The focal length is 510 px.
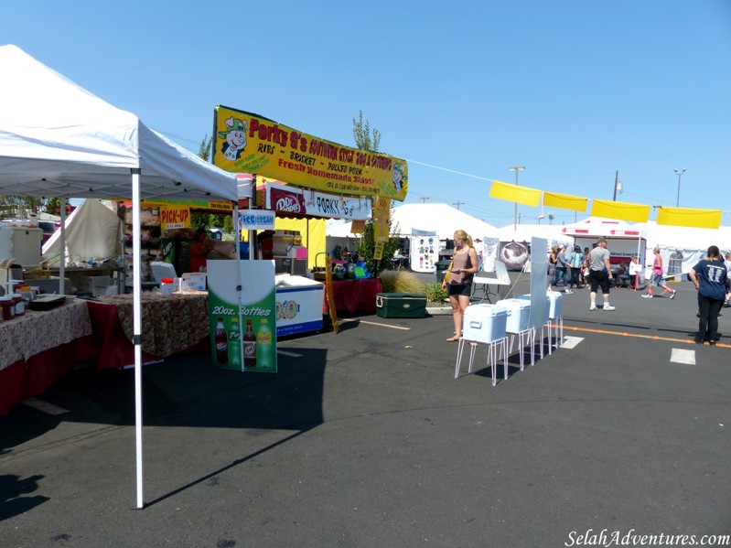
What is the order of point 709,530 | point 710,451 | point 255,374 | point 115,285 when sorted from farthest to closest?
point 115,285, point 255,374, point 710,451, point 709,530

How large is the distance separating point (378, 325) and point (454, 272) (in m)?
2.41

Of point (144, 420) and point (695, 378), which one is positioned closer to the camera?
point (144, 420)

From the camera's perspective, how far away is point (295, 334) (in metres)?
8.79

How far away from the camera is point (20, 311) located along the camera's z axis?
189 inches

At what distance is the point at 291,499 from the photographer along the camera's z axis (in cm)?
332

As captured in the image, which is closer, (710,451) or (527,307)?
(710,451)

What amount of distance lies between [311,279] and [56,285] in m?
4.32

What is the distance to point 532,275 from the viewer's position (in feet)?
22.6

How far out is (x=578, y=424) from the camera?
16.0 ft

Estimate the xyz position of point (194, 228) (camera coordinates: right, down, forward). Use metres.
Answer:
(-6.05, -1.62, 18.19)

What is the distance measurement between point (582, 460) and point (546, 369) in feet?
10.3

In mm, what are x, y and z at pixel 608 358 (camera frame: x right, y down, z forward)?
(3707, 1282, 7828)

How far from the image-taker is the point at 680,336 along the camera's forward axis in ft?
32.9

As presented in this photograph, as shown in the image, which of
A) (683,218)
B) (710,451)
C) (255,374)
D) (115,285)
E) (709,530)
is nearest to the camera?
(709,530)

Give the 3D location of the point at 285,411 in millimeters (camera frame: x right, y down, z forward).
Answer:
(-778, 1340, 5023)

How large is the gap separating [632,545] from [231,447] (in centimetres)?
286

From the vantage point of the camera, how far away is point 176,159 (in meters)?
4.34

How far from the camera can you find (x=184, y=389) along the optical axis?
5.63 meters

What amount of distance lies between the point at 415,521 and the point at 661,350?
710cm

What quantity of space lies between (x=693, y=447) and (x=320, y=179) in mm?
8692

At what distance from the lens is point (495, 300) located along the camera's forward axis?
14543 millimetres

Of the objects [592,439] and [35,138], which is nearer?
[35,138]
